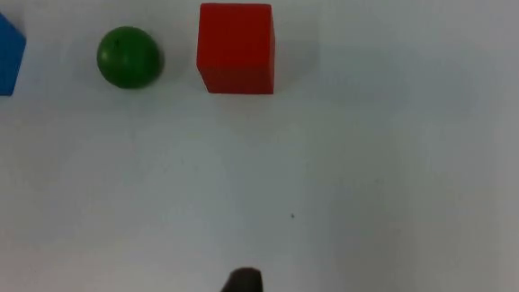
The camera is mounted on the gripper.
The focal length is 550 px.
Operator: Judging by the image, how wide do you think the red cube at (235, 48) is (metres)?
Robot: Approximately 0.05 metres.
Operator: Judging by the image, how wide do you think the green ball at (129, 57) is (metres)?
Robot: Approximately 0.04 metres.
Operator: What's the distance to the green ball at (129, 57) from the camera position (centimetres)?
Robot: Approximately 38 centimetres.
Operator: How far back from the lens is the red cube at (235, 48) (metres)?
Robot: Approximately 0.36 metres.
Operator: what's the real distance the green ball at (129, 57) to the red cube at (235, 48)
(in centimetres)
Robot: Approximately 8 centimetres.
